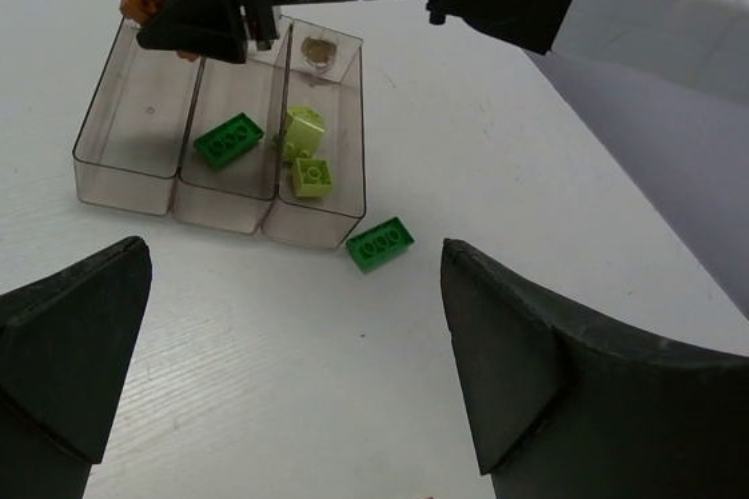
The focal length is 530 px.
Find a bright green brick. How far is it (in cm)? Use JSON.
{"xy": [228, 140], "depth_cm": 50.3}
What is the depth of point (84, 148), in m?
0.420
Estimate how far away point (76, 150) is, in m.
0.391
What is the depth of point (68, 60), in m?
0.505
